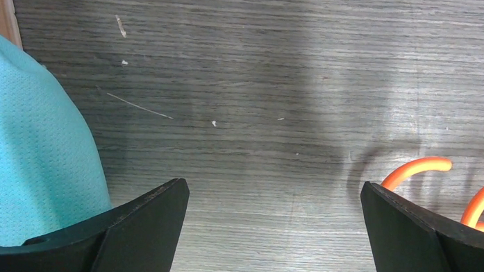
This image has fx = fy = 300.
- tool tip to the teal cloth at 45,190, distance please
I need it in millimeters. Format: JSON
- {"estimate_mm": 91}
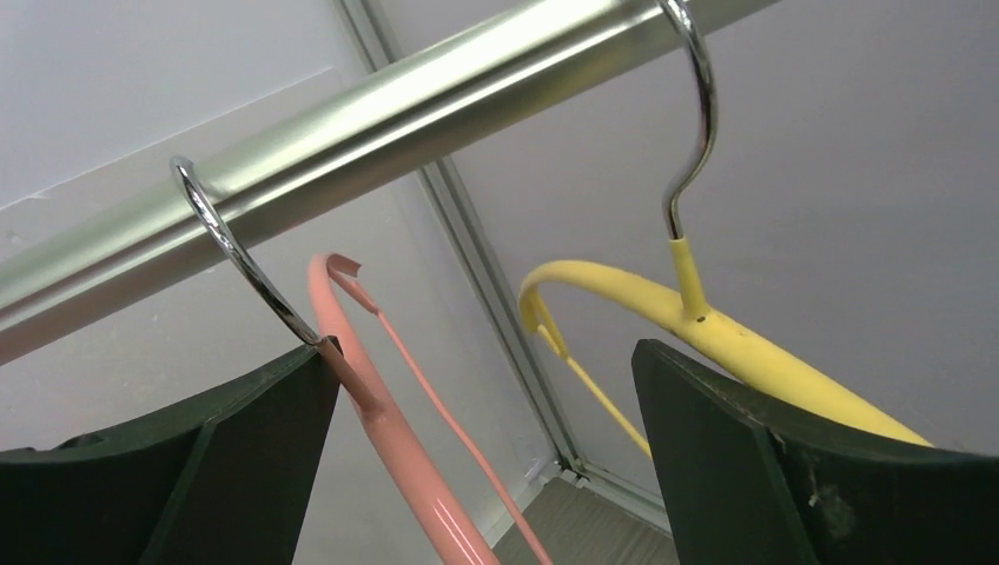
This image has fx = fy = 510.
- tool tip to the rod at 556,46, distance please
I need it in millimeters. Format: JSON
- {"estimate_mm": 87}
